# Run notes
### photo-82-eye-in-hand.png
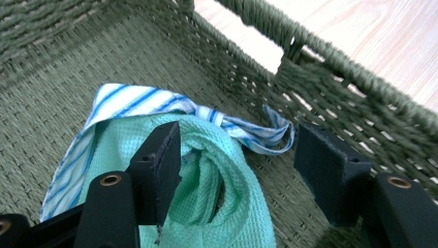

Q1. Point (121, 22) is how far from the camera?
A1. 25.9 centimeters.

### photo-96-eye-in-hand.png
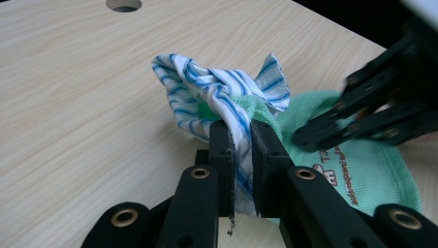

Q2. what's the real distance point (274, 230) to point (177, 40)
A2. 25.0 centimeters.

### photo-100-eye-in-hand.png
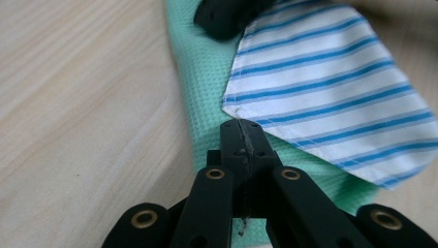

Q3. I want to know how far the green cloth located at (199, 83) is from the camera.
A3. 10.3 centimeters.

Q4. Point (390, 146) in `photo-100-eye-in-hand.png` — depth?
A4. 11.2 centimeters.

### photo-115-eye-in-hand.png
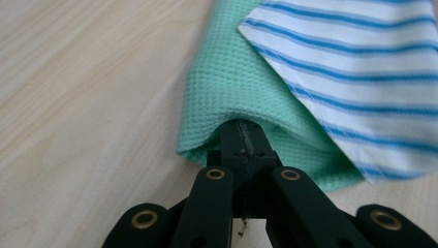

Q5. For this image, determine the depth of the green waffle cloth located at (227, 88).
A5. 9.9 centimeters.

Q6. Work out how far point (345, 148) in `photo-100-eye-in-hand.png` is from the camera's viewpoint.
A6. 10.2 centimeters.

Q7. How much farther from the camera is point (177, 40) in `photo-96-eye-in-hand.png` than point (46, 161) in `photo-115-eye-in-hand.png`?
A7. 19.1 centimeters.

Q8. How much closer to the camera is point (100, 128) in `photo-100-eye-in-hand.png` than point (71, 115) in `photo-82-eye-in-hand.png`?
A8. 9.5 centimeters.

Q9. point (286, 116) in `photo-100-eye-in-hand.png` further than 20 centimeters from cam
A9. No.

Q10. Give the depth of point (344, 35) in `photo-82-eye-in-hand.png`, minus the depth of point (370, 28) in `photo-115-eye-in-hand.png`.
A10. 11.7 centimeters.

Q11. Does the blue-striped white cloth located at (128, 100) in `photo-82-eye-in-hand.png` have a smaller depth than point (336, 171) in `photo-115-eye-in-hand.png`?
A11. No.

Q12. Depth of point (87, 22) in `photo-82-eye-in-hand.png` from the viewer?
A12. 26.0 centimeters.

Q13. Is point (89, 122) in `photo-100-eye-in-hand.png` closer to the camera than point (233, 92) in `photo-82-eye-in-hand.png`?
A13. Yes.

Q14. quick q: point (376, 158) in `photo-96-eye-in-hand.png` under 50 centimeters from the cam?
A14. Yes.

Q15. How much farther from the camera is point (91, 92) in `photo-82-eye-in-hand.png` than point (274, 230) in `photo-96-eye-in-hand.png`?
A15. 4.6 centimeters.

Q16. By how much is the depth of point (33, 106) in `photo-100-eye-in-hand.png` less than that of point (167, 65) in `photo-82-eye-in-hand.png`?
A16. 11.6 centimeters.

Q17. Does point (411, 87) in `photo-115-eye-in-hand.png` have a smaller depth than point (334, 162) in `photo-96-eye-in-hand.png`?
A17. Yes.

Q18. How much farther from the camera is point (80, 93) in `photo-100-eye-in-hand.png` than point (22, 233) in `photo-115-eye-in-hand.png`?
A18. 3.0 centimeters.

